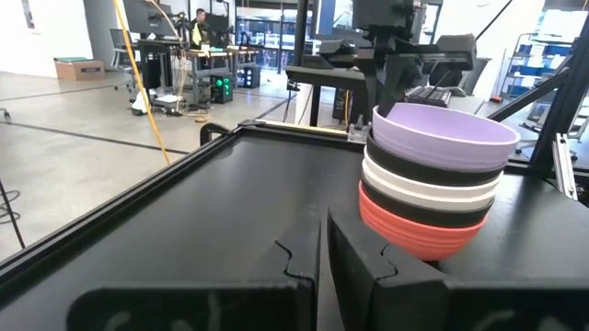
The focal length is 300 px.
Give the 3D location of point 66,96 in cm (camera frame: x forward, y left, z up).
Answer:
(481.9, 376.4, 118.6)

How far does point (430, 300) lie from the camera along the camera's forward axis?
0.042 m

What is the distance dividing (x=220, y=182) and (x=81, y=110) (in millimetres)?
4678

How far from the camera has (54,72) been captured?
216.27 inches

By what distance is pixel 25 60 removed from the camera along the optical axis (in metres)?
5.199

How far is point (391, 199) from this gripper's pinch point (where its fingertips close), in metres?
0.219

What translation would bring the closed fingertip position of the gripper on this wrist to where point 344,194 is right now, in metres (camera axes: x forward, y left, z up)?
(0.417, -0.074, -0.027)

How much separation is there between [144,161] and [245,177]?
2.573 metres

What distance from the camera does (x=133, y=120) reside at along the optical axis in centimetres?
388.0

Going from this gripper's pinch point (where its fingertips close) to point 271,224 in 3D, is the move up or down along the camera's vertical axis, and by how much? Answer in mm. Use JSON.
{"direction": "down", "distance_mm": 61}

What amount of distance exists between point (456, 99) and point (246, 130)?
0.996 meters

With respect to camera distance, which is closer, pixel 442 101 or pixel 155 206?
pixel 155 206

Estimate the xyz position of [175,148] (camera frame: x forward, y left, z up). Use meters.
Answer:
(3.131, 1.280, 0.211)

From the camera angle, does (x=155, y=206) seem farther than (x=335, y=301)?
Yes

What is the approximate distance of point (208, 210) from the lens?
1.459 feet

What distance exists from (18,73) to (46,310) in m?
7.078

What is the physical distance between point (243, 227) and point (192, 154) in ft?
0.848

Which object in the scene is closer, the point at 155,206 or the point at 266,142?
the point at 155,206

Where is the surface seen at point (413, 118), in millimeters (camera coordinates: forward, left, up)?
(386, -152, 66)

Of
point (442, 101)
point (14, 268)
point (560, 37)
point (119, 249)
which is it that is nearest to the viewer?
point (14, 268)

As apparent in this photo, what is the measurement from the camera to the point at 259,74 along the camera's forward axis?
5.638 metres

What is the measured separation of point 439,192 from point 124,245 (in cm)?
35.6

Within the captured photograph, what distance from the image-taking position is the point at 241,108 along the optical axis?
4.867 metres

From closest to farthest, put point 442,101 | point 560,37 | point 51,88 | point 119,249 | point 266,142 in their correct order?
point 119,249 → point 266,142 → point 442,101 → point 560,37 → point 51,88

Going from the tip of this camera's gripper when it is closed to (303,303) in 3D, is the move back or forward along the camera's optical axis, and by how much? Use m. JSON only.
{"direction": "back", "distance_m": 0.074}

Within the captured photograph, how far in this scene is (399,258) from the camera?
0.220 ft

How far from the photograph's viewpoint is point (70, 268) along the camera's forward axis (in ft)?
1.030
